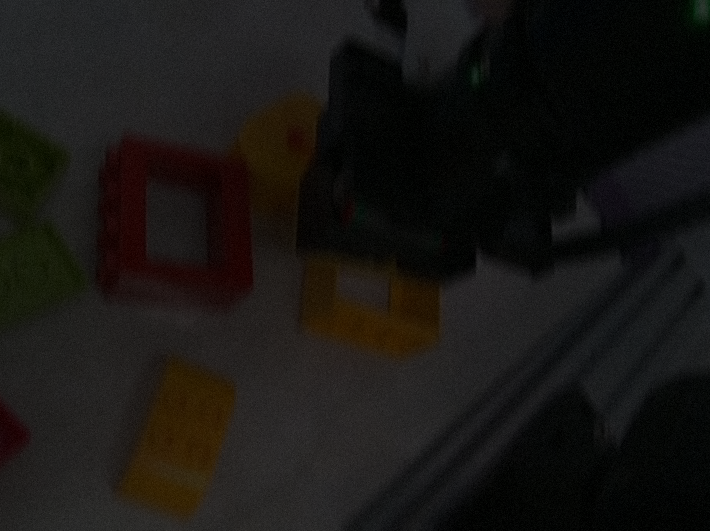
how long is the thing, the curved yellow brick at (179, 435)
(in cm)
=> Physically, the curved yellow brick at (179, 435) is about 5.9 centimetres in length.
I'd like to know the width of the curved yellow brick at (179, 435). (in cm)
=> The width across the curved yellow brick at (179, 435) works out to 3.2 centimetres.
